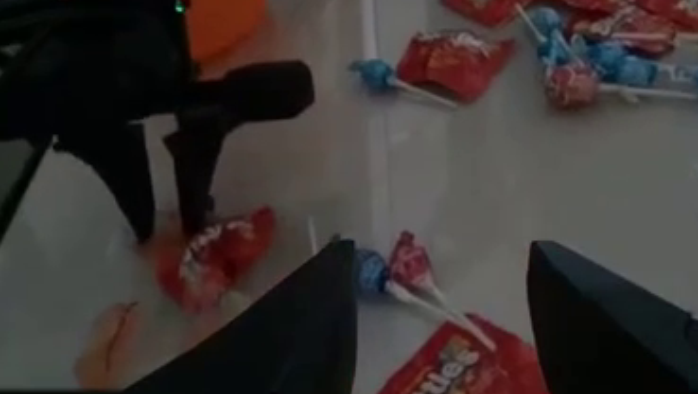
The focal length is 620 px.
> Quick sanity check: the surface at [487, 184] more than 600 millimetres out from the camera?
No.
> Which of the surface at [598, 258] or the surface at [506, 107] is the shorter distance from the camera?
The surface at [598, 258].
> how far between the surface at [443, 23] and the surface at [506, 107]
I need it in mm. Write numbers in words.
One hundred nineteen millimetres.
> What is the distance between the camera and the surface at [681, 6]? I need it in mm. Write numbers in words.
Three hundred ninety-one millimetres.
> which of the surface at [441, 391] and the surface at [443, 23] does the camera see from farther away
The surface at [443, 23].
